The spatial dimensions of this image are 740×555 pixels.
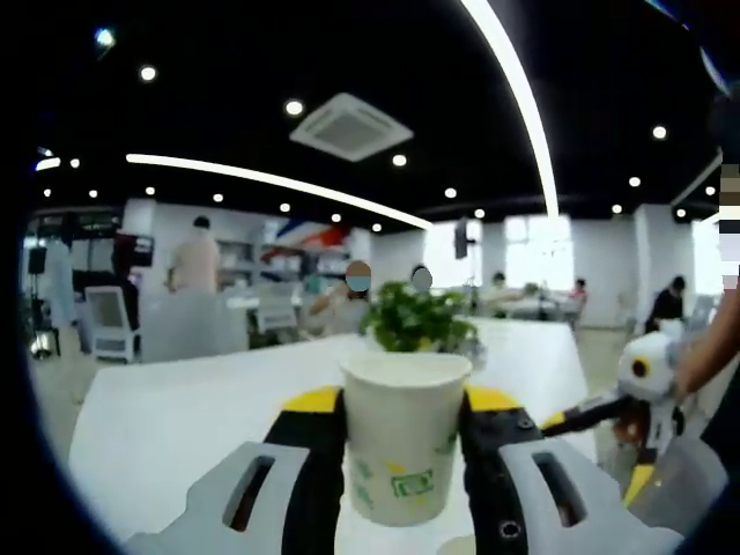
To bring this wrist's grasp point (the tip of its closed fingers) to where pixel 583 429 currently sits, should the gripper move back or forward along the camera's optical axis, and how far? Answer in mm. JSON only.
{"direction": "forward", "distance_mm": 73}

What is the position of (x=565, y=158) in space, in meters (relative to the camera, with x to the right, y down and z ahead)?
(2.600, -1.917, 2.732)

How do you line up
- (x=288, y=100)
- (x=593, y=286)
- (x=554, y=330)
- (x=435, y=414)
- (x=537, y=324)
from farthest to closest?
1. (x=593, y=286)
2. (x=288, y=100)
3. (x=537, y=324)
4. (x=554, y=330)
5. (x=435, y=414)

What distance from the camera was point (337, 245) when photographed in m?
6.363

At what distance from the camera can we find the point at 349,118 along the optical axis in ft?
6.077

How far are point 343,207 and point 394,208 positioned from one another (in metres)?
1.423

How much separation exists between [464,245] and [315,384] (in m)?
1.789

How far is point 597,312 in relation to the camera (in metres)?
3.921

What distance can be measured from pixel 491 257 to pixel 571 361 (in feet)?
16.582

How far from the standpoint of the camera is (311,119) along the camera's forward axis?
5.957 ft

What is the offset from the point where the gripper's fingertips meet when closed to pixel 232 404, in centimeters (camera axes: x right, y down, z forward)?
(-41.6, 25.7, 35.1)

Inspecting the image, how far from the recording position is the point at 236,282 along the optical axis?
4.194 m

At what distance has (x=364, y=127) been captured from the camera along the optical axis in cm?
201.9

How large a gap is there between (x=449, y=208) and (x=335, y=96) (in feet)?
13.714

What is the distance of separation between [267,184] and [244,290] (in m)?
2.251

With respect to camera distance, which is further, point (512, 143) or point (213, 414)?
point (512, 143)

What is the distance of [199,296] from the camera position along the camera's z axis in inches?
30.99

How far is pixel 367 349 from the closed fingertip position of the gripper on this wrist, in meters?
0.997

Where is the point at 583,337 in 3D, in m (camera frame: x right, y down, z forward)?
(3.570, 1.000, 3.615)

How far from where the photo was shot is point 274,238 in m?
4.970

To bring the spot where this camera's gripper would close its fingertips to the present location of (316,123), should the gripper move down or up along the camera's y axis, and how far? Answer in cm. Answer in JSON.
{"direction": "up", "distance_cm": 158.2}

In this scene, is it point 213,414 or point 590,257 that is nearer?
point 213,414

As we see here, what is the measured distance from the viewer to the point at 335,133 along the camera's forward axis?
208.2 centimetres

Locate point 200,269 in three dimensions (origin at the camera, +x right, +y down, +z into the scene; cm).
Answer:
(-176.2, -13.1, 170.4)

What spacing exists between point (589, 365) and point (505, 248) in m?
3.548

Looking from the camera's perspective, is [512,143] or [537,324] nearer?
[537,324]

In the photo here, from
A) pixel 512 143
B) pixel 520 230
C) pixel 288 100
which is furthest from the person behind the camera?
pixel 520 230
